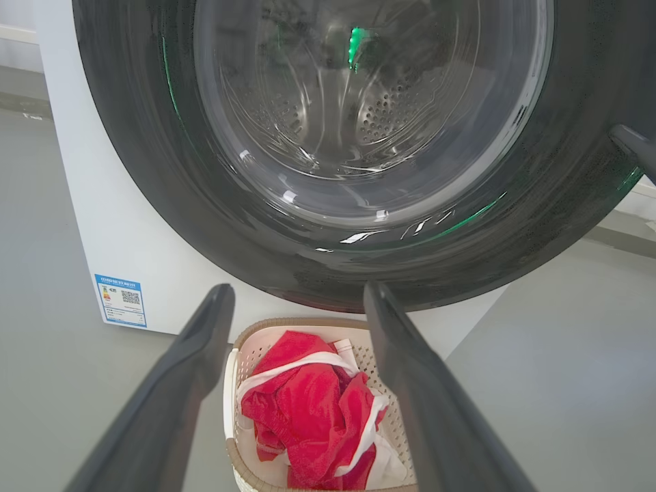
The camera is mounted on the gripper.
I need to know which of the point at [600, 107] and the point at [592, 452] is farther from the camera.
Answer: The point at [592, 452].
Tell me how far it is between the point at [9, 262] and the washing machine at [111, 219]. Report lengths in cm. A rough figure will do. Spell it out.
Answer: Thirty-one centimetres.
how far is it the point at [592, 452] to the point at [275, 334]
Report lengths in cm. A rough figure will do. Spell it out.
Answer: Sixty-seven centimetres.
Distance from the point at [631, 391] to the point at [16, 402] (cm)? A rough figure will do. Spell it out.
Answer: One hundred twenty-five centimetres.
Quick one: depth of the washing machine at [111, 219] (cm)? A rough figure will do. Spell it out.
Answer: Forty-one centimetres.
